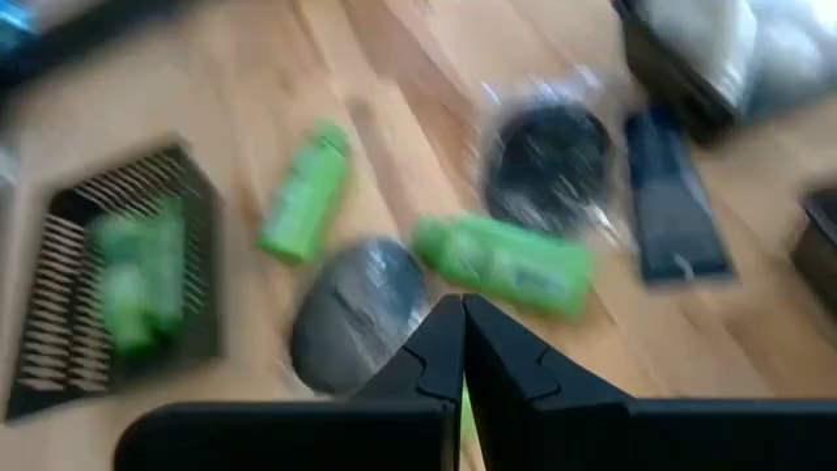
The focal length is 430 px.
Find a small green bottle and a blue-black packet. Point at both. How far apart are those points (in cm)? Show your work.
Small green bottle: at (530, 268), depth ≈ 22.0 cm
Blue-black packet: at (678, 240), depth ≈ 22.5 cm
Gap across the image ≈ 8.2 cm
Depth gap = 22.5 − 22.0 = 0.5 cm
Distance = √(gap across the image² + depth gap²) = √(8.2² + 0.5²) = 8.2 cm
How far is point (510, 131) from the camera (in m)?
0.28
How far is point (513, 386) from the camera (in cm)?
6.3
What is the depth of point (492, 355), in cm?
7.4
